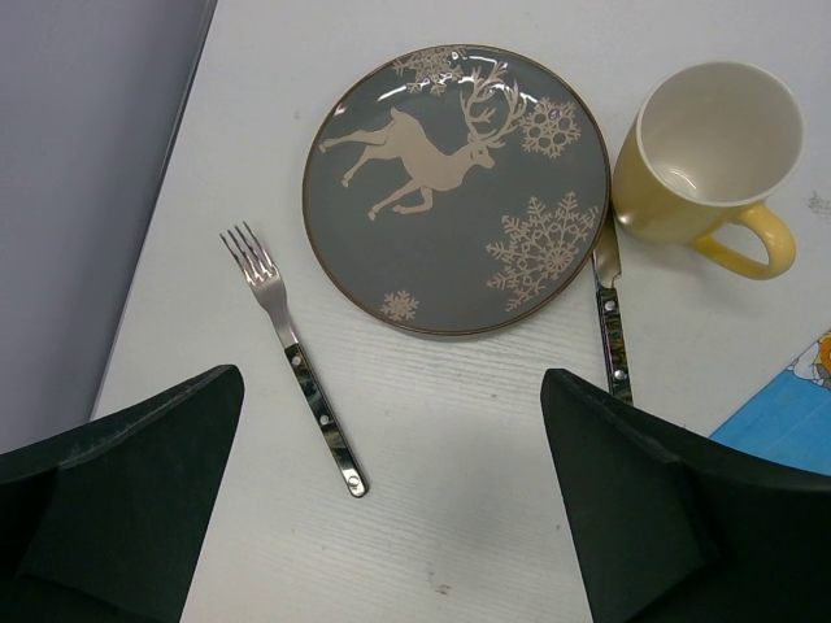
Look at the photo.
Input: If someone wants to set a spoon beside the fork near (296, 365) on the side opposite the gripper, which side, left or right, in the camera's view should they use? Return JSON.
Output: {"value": "left"}
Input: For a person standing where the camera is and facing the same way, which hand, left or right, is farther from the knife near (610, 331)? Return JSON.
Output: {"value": "left"}
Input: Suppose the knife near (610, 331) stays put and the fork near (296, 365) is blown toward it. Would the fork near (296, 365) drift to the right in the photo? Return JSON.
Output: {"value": "yes"}
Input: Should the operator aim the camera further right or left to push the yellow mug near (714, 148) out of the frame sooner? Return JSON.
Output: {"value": "left"}
